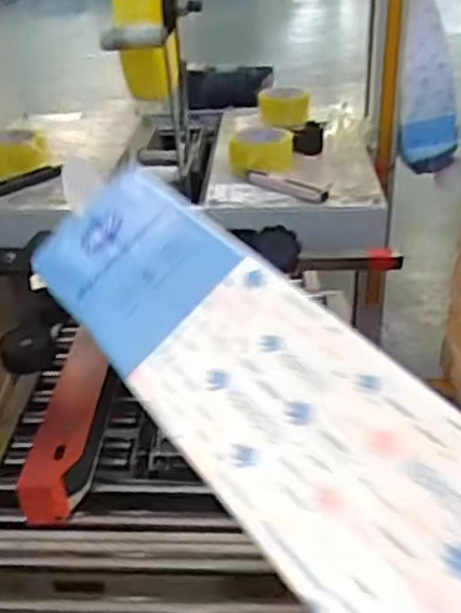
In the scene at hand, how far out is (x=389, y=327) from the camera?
8.017 feet

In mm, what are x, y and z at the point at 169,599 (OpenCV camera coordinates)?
(-89, 425, 1028)

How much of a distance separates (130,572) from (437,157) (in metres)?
0.861

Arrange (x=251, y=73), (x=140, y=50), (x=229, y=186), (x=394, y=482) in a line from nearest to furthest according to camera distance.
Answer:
1. (x=394, y=482)
2. (x=140, y=50)
3. (x=229, y=186)
4. (x=251, y=73)

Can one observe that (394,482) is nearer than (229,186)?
Yes

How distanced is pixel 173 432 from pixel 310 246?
67.7cm

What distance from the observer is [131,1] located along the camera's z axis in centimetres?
94.8

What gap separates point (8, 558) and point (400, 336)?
64.93 inches

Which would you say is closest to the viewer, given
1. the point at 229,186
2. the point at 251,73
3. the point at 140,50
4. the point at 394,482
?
the point at 394,482

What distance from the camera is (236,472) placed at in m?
0.296

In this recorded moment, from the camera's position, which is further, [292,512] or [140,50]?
[140,50]

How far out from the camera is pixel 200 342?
340mm

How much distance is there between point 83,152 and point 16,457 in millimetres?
558

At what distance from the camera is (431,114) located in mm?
1254

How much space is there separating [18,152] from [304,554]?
1.068 m

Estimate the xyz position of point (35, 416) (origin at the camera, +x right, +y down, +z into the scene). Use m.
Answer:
(-0.371, 0.209, 1.358)

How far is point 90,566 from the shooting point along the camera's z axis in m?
1.064

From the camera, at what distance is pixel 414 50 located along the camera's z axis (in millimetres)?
1191

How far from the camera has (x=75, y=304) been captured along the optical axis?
38.9 centimetres

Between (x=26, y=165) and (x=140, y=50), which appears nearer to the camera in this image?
(x=140, y=50)

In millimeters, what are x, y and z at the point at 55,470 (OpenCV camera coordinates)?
(-272, 254, 1106)

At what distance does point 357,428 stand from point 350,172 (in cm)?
93.9

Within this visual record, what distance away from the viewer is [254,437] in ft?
0.987
